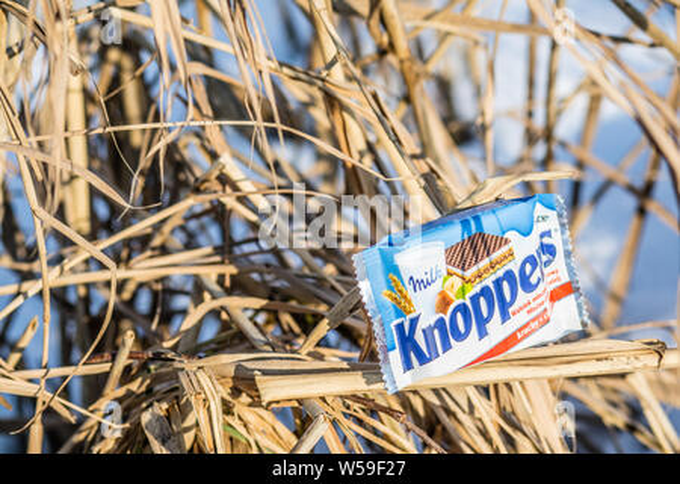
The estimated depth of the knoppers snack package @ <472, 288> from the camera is 19.5 inches.
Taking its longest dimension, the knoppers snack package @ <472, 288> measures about 3.6 inches.
